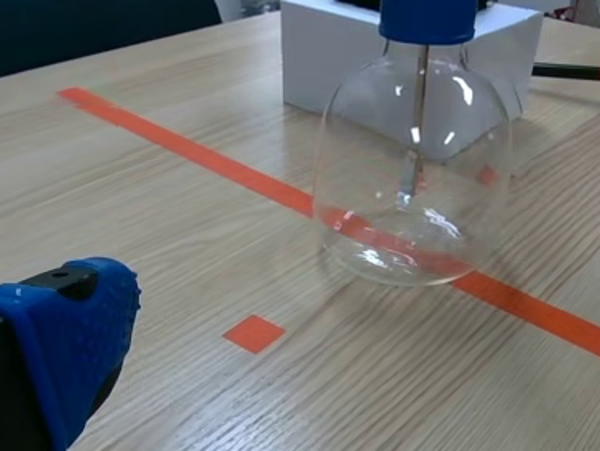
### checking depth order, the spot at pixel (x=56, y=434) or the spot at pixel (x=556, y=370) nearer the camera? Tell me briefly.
Pretty sure it's the spot at pixel (x=56, y=434).

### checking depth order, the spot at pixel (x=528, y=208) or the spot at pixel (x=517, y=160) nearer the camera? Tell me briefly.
Pretty sure it's the spot at pixel (x=528, y=208).

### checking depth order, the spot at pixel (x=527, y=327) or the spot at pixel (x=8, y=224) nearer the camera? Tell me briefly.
Pretty sure it's the spot at pixel (x=527, y=327).

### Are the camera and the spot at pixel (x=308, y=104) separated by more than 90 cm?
no

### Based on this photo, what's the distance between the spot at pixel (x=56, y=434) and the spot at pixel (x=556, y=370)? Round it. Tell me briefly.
That's roughly 22 cm.

